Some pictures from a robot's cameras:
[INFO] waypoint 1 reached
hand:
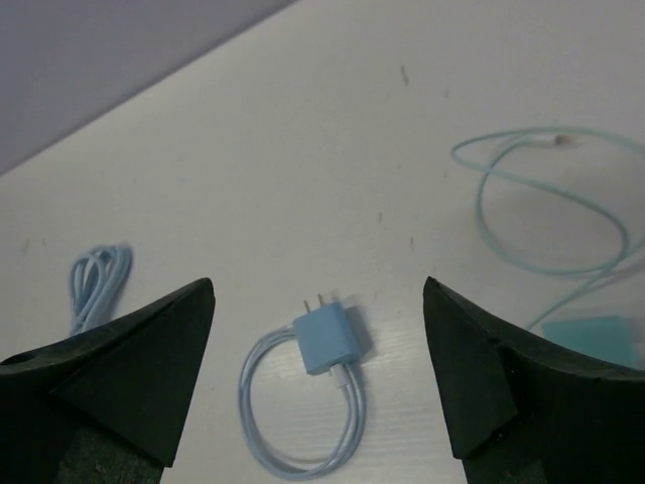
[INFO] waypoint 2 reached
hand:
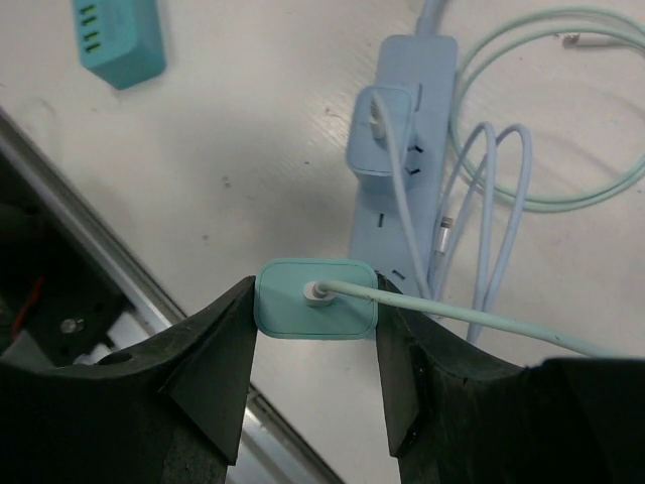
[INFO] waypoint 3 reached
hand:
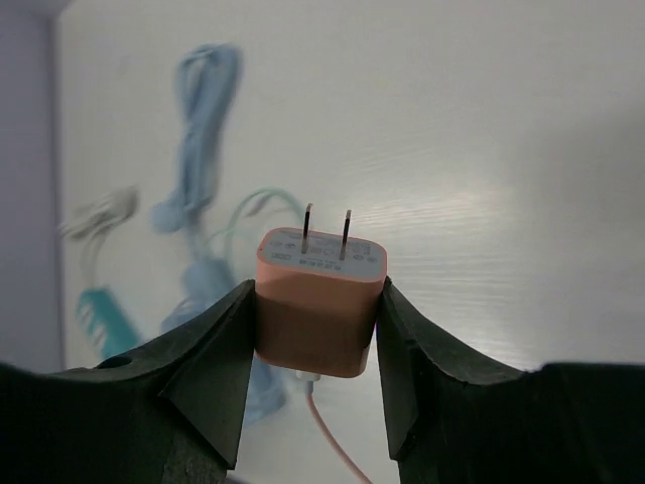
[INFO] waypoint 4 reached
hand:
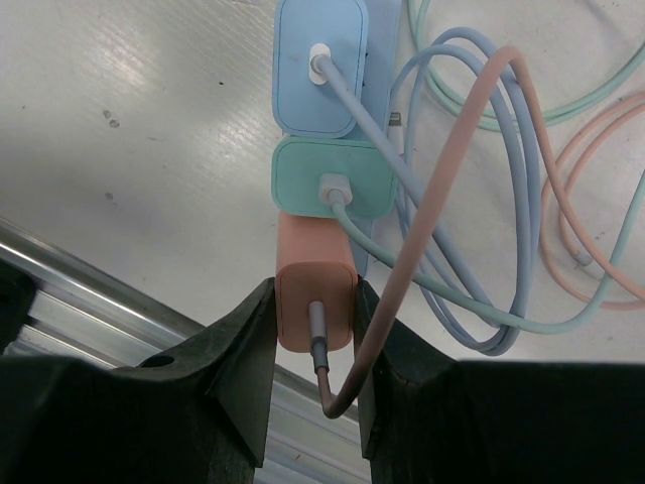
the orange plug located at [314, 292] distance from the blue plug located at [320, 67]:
6.8 centimetres
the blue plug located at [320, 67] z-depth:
9.8 centimetres
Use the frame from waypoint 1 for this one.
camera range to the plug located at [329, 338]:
30.4 centimetres
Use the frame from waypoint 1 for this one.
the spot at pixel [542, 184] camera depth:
28.6 centimetres
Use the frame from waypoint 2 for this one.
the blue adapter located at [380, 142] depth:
17.9 centimetres
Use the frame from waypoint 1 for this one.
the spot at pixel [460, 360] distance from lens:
10.3 centimetres
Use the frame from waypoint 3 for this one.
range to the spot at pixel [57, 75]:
65.1 centimetres
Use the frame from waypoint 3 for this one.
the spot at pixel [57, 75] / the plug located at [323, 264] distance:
74.9 centimetres
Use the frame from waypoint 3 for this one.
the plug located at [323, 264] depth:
12.2 centimetres
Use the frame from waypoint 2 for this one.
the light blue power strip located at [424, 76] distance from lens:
22.0 centimetres
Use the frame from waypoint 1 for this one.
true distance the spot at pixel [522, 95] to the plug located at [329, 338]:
24.5 centimetres
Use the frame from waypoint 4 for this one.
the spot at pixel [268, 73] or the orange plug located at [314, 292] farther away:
the spot at pixel [268, 73]
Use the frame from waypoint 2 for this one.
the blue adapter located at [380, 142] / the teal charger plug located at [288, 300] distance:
8.8 centimetres
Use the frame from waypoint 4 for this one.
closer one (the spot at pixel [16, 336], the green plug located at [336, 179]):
the green plug located at [336, 179]
